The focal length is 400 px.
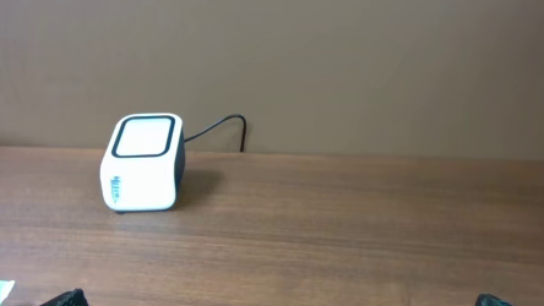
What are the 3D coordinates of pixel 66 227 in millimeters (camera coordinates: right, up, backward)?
(-240, -87, -464)

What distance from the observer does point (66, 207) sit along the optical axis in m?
0.503

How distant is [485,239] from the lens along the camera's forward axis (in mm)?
417

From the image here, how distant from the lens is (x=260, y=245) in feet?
1.378

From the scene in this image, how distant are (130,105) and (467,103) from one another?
51.6 cm

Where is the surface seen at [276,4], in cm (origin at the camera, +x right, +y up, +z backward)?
(0.6, 20.4, -55.0)

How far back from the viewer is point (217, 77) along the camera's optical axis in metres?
0.605

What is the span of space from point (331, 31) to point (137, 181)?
12.83 inches

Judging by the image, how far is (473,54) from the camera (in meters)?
0.541

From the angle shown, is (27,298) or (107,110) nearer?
(27,298)

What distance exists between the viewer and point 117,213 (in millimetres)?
486

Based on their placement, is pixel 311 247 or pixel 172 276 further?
pixel 311 247

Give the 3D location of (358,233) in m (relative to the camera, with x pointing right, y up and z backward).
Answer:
(0.095, -0.088, -0.433)

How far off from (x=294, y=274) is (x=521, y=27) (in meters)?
0.442

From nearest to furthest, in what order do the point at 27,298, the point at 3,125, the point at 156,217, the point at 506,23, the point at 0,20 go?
the point at 27,298 < the point at 156,217 < the point at 506,23 < the point at 0,20 < the point at 3,125

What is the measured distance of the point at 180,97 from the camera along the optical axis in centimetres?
62.7

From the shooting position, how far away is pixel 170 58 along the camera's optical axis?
60.3cm

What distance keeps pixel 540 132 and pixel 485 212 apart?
204 mm

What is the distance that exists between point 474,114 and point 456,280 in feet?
1.000

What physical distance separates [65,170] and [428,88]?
1.805ft

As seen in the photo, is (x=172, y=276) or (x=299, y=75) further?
(x=299, y=75)

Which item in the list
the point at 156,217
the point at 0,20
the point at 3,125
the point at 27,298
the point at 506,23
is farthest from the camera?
the point at 3,125

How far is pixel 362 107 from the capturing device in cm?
59.4
